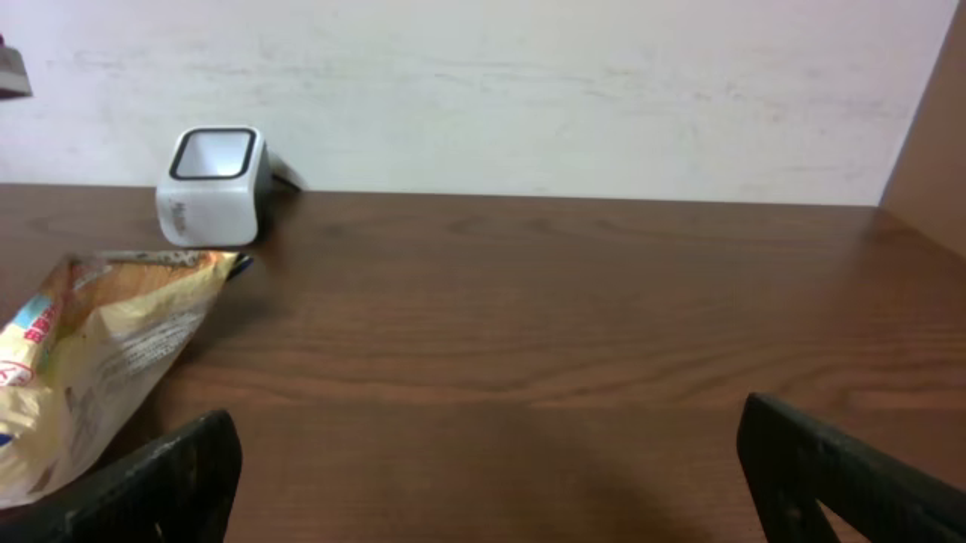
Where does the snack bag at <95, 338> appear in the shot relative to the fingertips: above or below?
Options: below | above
above
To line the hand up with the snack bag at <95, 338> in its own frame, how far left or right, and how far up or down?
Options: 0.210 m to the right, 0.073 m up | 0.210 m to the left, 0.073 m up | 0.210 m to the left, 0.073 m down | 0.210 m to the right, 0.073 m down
0.210 m to the left, 0.073 m down
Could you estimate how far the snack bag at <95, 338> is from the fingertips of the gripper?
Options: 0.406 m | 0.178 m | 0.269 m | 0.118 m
0.269 m
